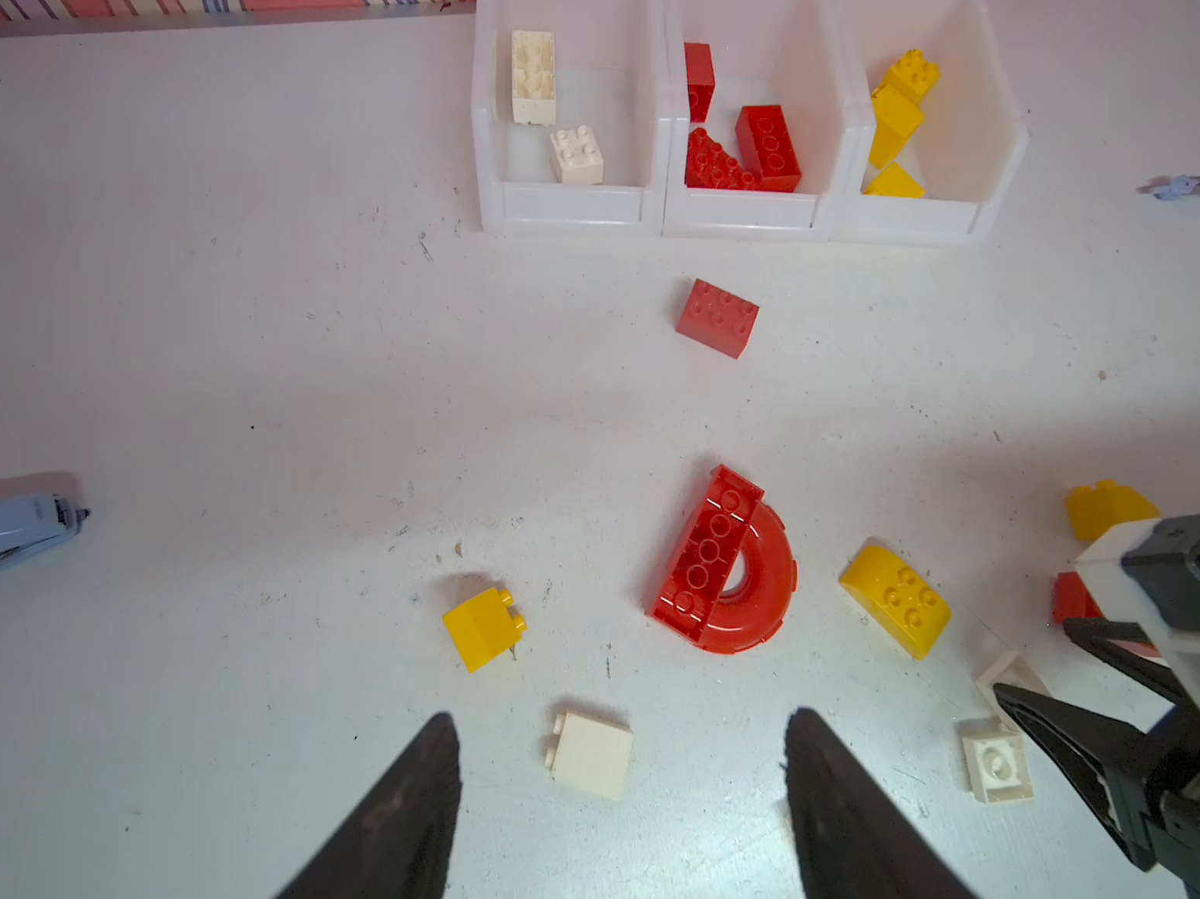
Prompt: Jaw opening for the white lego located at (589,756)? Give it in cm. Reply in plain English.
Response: The span of the white lego located at (589,756) from edge to edge is 4.0 centimeters.

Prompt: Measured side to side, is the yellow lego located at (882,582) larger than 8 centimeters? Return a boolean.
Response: false

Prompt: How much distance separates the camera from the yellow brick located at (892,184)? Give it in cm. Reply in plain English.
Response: The distance between the lens and the yellow brick located at (892,184) is 37.7 centimeters.

